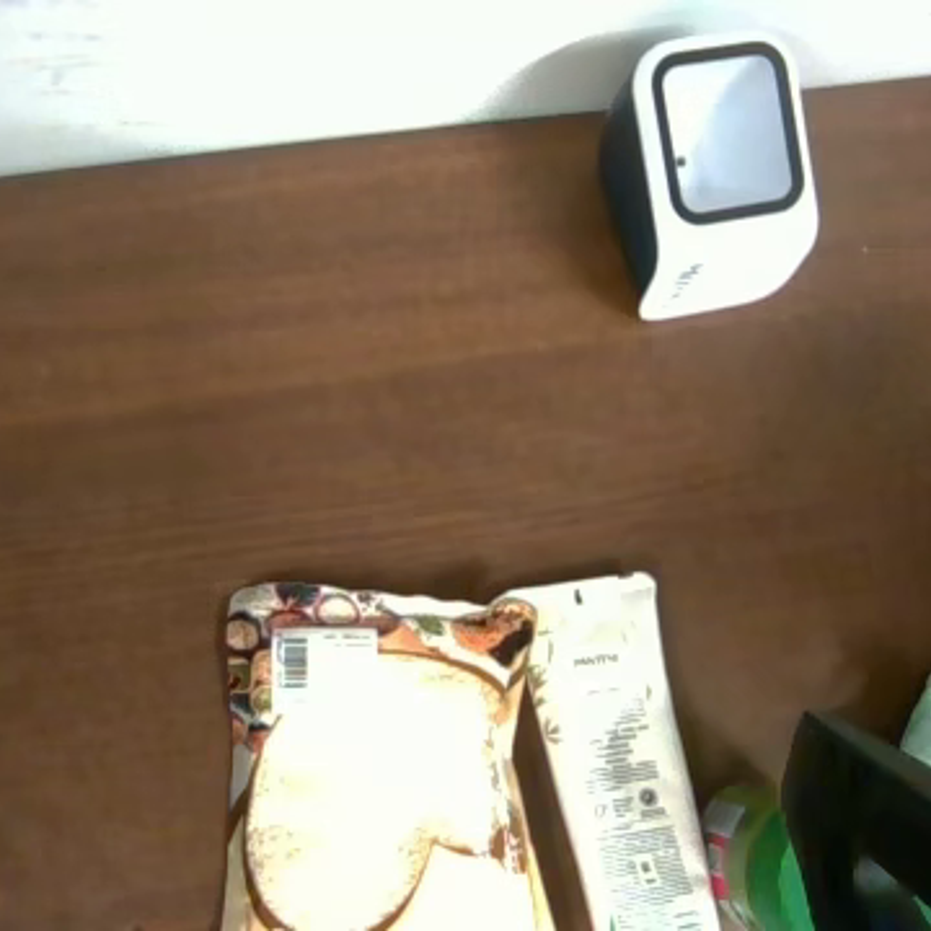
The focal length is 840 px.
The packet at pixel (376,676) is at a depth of 0.39 meters.
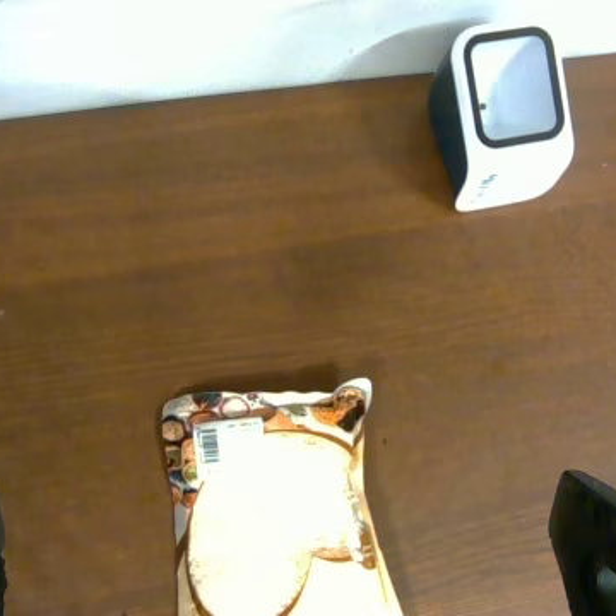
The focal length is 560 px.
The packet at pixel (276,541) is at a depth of 0.37 meters.
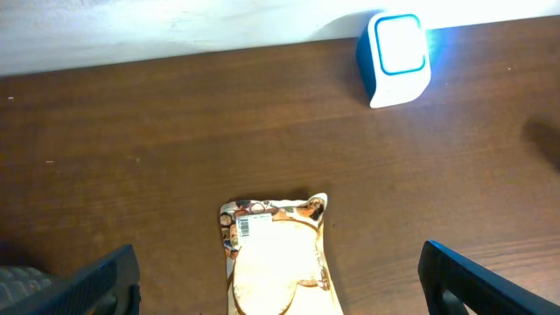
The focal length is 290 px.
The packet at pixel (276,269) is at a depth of 0.38 meters.
